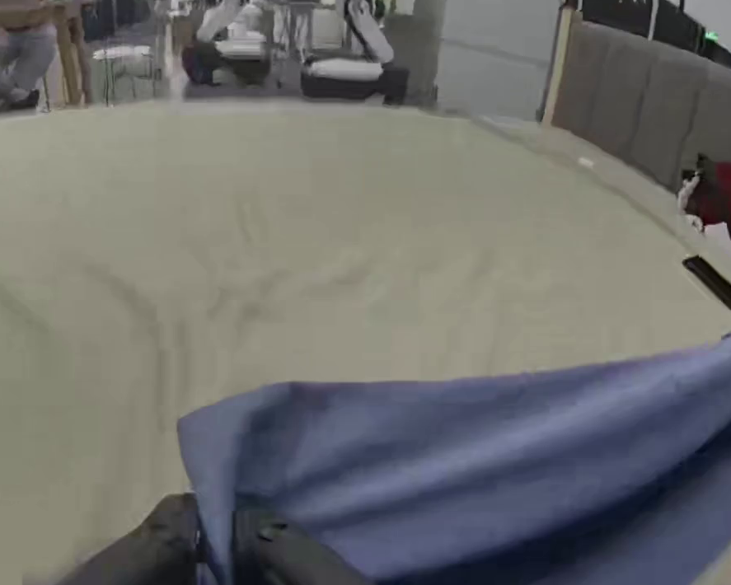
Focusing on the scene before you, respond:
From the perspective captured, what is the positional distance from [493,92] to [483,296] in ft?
11.03

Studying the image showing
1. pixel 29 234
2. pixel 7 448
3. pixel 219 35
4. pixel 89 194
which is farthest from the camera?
pixel 219 35

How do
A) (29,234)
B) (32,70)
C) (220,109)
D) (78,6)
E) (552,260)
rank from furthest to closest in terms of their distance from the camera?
(32,70) > (78,6) > (220,109) > (552,260) > (29,234)

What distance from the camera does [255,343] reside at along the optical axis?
340 mm

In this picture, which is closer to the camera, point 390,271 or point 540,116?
point 390,271

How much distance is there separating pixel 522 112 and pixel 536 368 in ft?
11.82

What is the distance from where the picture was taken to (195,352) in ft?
1.04

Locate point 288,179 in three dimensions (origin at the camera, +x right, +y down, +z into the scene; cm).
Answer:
(-10.0, -15.6, 63.0)

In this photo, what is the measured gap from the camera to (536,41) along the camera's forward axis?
3190 millimetres

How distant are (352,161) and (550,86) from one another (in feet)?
3.29

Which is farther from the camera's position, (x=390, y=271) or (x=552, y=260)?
(x=552, y=260)

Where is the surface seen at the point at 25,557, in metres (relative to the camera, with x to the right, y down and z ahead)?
(-0.157, 0.136, 0.164)

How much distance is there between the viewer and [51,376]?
0.26m

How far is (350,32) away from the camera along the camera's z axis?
311.5 centimetres

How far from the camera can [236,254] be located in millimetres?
439

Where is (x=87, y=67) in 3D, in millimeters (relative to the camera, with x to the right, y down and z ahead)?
(-1300, -1167, 1873)

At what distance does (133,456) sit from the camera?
0.767ft

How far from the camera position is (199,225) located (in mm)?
476

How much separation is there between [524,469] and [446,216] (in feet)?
1.53

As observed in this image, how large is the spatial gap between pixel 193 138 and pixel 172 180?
0.695 ft

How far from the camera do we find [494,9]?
2989 millimetres

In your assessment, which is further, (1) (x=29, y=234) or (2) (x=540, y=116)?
(2) (x=540, y=116)

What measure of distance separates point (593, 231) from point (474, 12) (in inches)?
116.63
